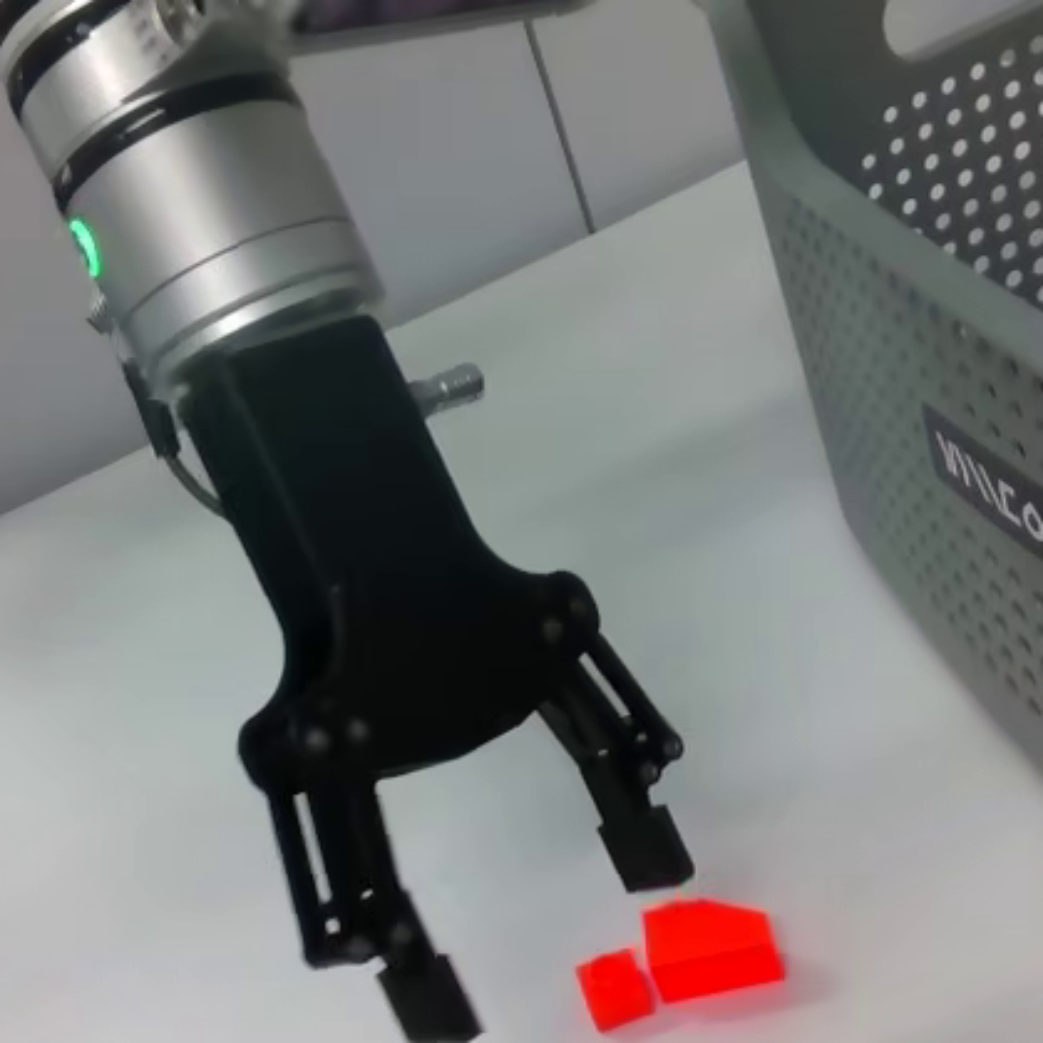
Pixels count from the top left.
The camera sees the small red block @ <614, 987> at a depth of 39.2 cm.
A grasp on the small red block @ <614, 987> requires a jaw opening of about 1.6 cm.
